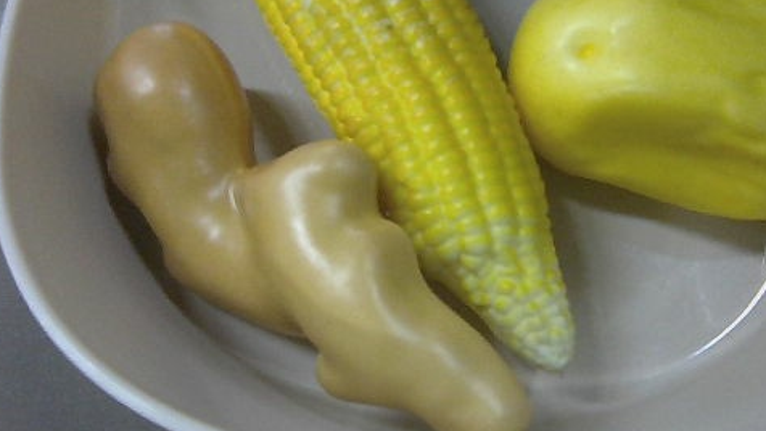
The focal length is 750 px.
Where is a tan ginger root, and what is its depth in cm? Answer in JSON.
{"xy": [284, 242], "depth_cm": 15.7}
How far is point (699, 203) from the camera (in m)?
0.185
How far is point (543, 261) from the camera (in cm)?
17.1
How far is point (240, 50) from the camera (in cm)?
22.6
